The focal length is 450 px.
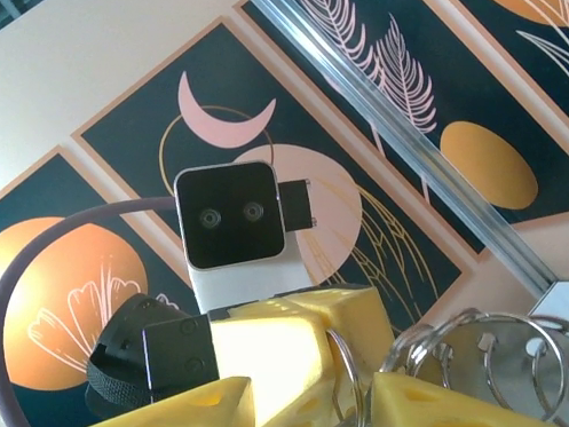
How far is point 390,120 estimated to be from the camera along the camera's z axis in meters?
0.785

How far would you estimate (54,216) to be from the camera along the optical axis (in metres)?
0.711

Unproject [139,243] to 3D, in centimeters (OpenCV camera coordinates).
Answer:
(-23.0, 4.8, 72.3)

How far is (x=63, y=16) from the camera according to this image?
0.757 m

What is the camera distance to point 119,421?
71 mm

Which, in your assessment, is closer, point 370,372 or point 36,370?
point 370,372

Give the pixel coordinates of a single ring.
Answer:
(346,378)

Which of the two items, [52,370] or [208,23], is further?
[208,23]

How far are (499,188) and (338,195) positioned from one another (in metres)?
0.262

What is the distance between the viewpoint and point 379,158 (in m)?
0.795

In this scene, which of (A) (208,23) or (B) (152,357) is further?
(A) (208,23)

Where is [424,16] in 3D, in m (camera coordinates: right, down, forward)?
(0.181, -0.254, 0.584)

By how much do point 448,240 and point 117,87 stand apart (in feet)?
2.024

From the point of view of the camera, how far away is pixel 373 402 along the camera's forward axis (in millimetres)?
85

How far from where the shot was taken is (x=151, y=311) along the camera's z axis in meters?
0.254

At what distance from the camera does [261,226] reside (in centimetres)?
19.5

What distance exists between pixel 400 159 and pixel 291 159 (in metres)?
0.195

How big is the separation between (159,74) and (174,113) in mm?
71
